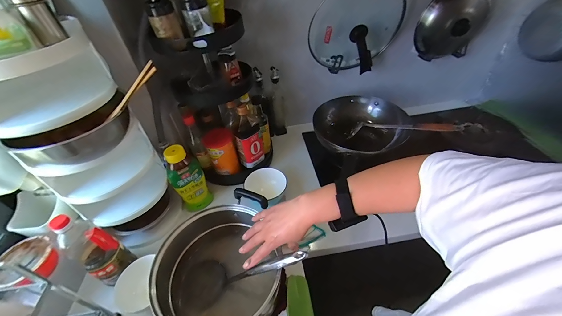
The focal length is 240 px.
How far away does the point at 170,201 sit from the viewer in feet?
2.52

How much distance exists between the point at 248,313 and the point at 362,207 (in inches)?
16.31

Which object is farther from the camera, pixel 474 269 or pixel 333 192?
pixel 333 192

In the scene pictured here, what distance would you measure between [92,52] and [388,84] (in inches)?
42.93

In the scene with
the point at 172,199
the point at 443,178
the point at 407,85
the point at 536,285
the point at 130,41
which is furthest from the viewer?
the point at 407,85

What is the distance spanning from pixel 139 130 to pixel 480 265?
27.84 inches

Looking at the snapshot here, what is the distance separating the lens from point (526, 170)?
233 millimetres

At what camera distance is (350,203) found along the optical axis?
0.40 meters

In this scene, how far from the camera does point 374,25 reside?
79.5 centimetres

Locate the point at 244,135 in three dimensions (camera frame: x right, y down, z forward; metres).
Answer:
(-0.115, -0.072, 0.752)

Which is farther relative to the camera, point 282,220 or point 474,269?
point 282,220

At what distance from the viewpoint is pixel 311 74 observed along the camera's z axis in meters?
0.98

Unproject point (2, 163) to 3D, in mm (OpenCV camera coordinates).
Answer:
(-587, 11, 504)

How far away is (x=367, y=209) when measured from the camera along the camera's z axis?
398 millimetres

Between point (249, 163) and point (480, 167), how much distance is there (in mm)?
628

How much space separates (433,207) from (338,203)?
135mm

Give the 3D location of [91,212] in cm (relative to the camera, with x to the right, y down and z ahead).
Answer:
(-49.9, 14.5, 62.9)

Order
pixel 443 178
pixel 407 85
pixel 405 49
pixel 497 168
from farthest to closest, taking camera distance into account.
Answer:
1. pixel 407 85
2. pixel 405 49
3. pixel 443 178
4. pixel 497 168

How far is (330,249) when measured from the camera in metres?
0.68

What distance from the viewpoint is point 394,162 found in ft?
1.29

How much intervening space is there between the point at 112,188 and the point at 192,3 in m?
0.48

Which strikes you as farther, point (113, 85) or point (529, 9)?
point (529, 9)

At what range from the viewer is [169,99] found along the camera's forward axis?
2.426 ft
